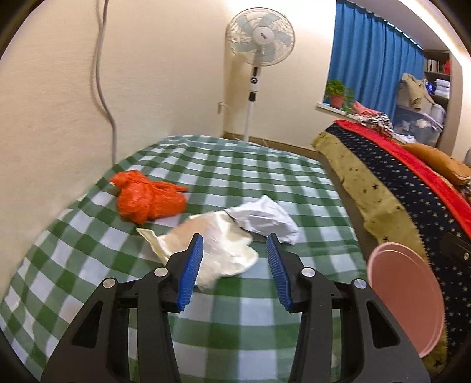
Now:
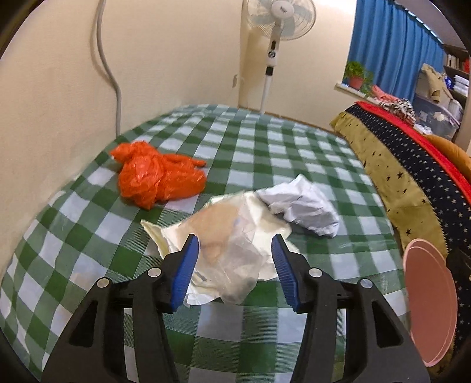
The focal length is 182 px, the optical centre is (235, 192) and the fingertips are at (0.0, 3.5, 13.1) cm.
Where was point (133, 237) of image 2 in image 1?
[129, 245]
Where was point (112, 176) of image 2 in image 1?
[111, 198]
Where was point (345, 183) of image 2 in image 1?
[310, 200]
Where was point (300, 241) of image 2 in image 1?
[261, 248]
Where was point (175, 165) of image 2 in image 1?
[162, 191]
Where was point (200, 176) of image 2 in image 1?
[182, 199]
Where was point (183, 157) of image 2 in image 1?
[169, 184]
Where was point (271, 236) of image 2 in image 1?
[236, 244]
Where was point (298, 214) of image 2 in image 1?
[257, 225]
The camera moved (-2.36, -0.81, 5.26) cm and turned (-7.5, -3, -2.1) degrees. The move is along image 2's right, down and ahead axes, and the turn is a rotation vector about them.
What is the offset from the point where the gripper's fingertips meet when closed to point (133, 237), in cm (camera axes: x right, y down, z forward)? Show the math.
Match in image 1: (129, 245)
Lens distortion: too large to triangulate
Depth ≈ 15.0 cm
Right of the camera ≈ -9.8 cm
Down from the camera ≈ 4.2 cm
Offset = (right, down, depth) − fingertips = (-9.8, 4.2, 15.0) − (0.0, 3.5, 13.1) = (-9.8, 0.7, 1.9) cm
If I closed now, would that point be between the fingertips? no
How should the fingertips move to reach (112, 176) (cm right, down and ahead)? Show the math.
Match in image 1: (111, 198)
Lens distortion: too large to triangulate
Depth ≈ 19.4 cm
Right of the camera ≈ -15.9 cm
Down from the camera ≈ -2.1 cm
Offset = (right, down, depth) − fingertips = (-15.9, -2.1, 19.4) − (0.0, 3.5, 13.1) = (-15.9, -5.6, 6.3) cm
If I closed now, would that point be between the fingertips? no
